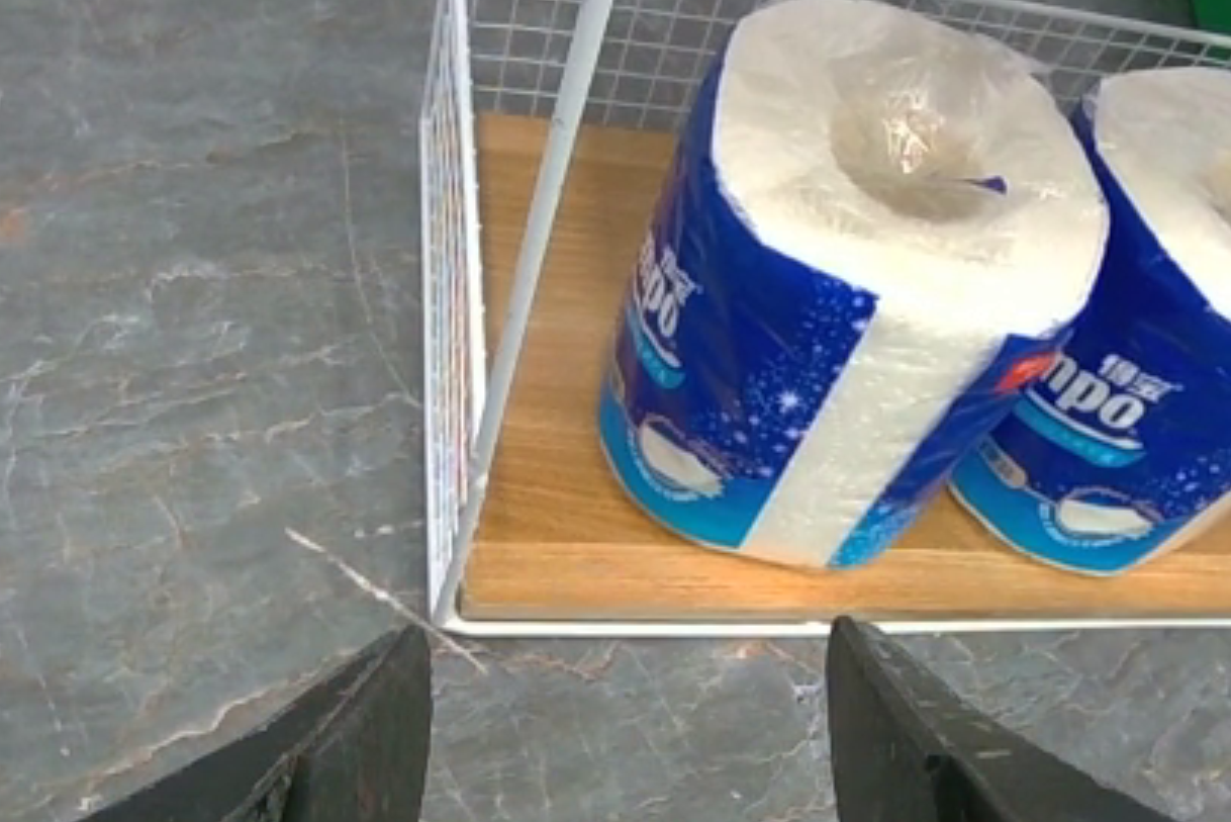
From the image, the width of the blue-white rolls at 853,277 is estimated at 0.099 m.
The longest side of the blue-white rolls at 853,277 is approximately 0.146 m.
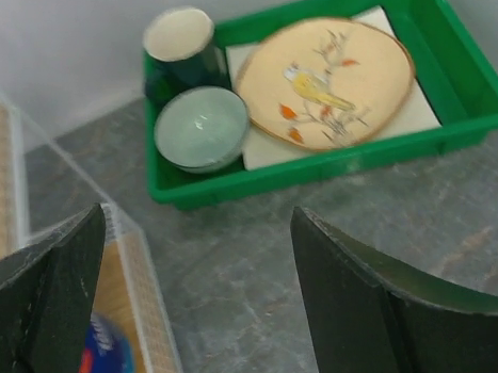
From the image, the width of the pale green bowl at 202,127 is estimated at 0.113 m.
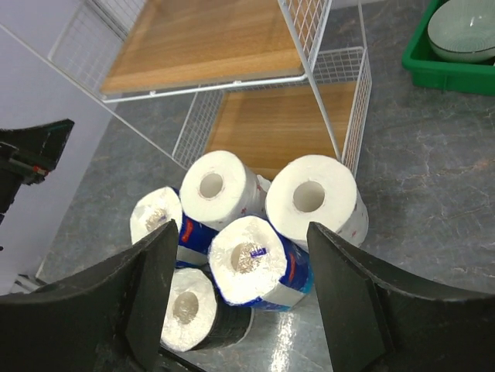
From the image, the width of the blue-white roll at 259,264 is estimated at 0.098 m.
